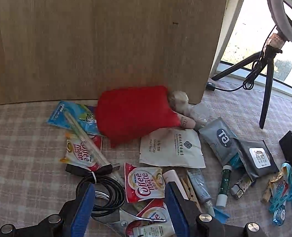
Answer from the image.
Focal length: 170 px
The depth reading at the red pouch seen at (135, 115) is 24 centimetres.
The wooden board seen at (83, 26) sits 22 centimetres from the camera.
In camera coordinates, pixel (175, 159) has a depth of 24 centimetres.
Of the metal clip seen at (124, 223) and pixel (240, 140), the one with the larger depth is pixel (240, 140).
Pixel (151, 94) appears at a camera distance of 27 centimetres.
